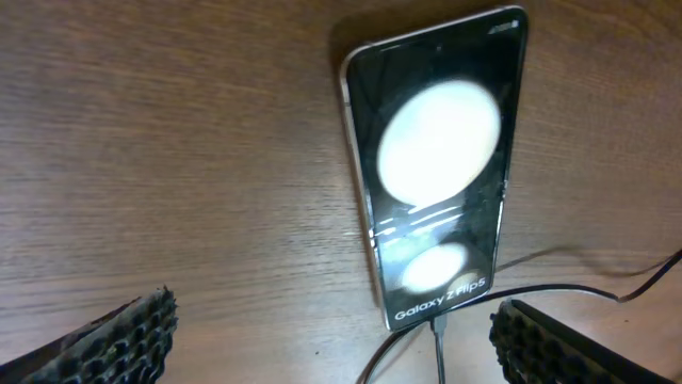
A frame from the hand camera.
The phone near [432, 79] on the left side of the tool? no
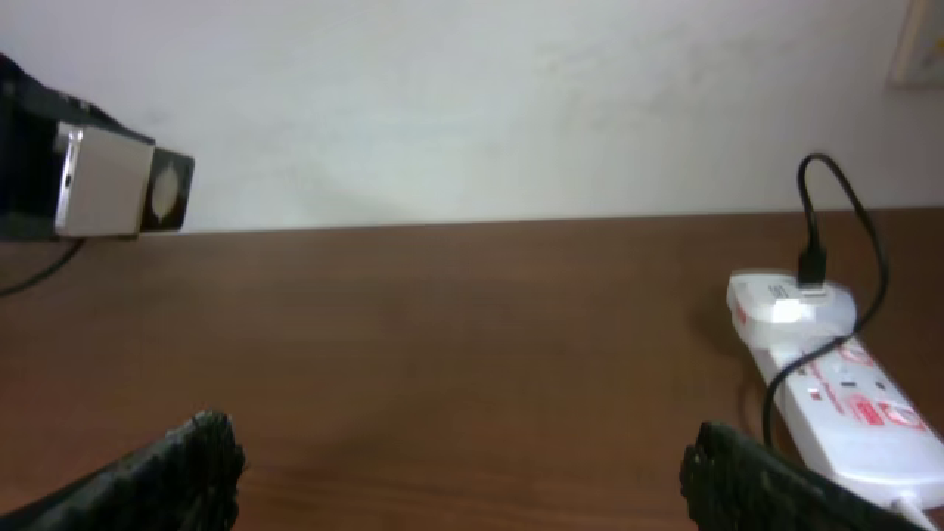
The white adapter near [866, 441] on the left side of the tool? no
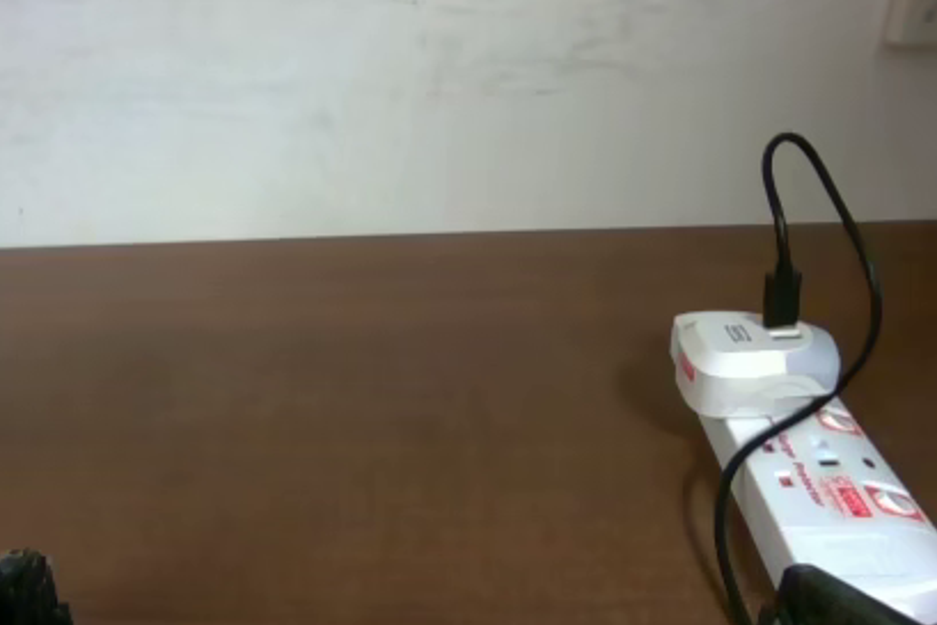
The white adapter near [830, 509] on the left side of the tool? no
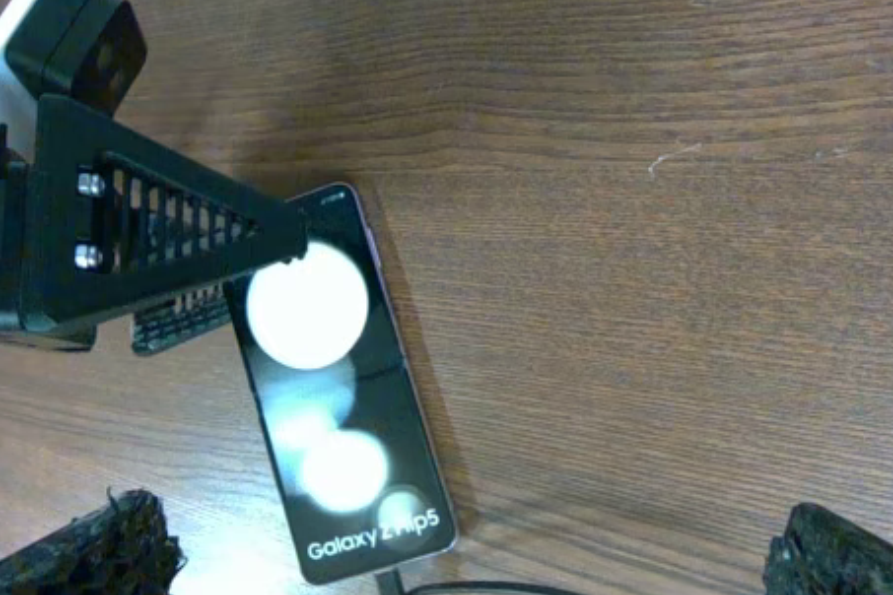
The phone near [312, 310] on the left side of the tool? yes
